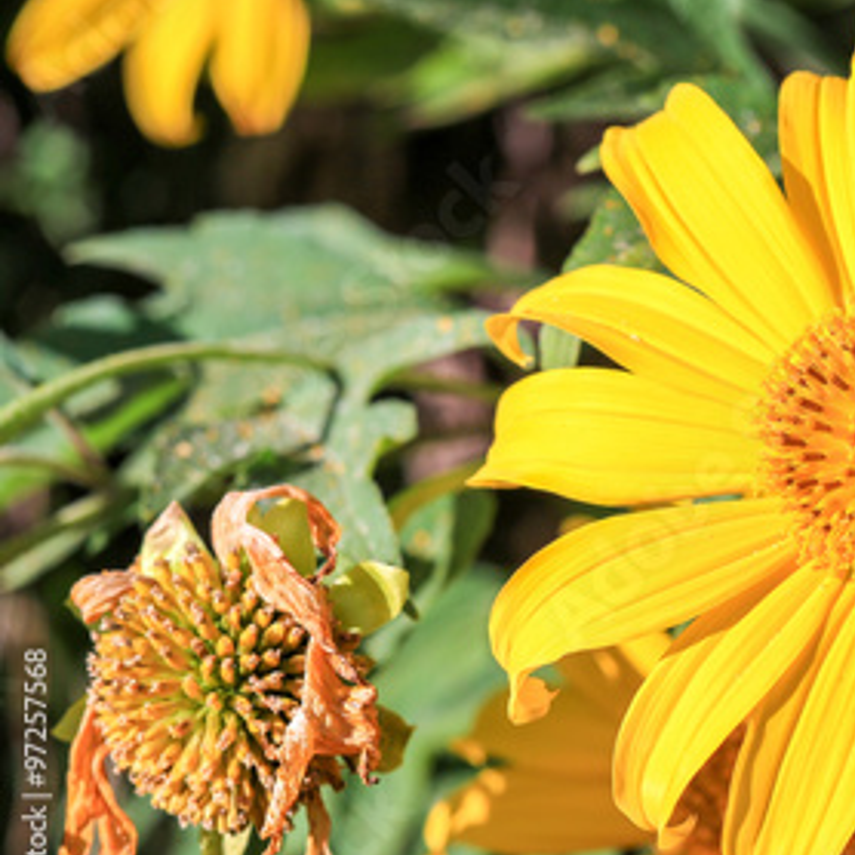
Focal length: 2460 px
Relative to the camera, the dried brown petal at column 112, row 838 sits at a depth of 28 cm.
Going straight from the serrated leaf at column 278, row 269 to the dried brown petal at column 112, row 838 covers 12 cm.
